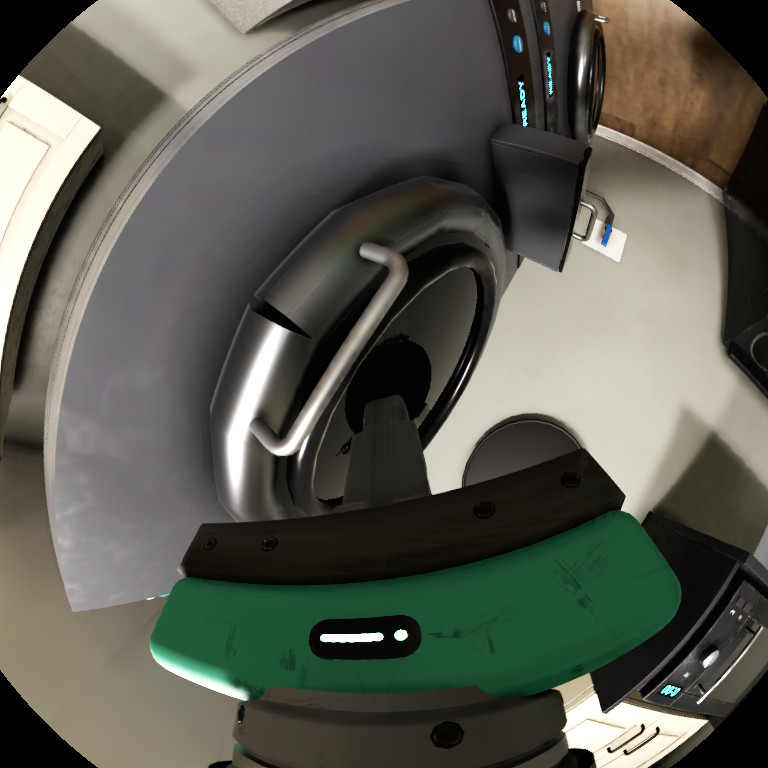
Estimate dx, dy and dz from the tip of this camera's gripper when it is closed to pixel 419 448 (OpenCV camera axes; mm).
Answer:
(11, 8, -48)

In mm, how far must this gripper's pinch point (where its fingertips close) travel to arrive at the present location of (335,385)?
32

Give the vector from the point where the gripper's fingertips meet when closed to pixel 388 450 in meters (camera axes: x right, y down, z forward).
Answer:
(0.000, 0.009, -0.046)

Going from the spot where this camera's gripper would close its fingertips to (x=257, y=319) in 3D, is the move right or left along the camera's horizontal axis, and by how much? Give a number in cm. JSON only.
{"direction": "left", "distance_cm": 7.2}

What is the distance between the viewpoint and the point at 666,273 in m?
0.561

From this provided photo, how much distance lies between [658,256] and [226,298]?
1.151 metres

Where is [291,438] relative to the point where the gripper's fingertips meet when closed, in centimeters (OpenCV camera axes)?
(-4.9, 1.2, -1.2)

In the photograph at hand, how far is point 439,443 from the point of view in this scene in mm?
758

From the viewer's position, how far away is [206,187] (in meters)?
0.110

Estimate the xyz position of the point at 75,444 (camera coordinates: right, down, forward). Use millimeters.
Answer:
(-196, 38, 104)

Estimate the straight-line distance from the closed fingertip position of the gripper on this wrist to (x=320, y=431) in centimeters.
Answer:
7.6

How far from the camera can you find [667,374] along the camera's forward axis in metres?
0.534

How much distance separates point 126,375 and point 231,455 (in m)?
0.086

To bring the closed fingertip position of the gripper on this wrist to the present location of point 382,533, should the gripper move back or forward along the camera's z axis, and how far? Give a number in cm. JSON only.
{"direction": "back", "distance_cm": 9.6}

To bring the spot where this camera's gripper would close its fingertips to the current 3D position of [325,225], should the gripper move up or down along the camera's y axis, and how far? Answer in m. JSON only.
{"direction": "up", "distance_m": 0.112}

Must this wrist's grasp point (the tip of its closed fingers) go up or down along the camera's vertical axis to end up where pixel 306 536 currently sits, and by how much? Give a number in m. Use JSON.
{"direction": "down", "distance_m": 0.020}

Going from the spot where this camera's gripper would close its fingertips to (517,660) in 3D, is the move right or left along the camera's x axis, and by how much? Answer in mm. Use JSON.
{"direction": "right", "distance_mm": 17}

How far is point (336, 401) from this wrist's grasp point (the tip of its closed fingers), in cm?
6.1

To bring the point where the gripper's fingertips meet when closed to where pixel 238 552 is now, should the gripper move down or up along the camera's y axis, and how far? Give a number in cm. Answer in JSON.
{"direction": "down", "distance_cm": 2.6}

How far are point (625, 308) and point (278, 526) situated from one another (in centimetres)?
95.1
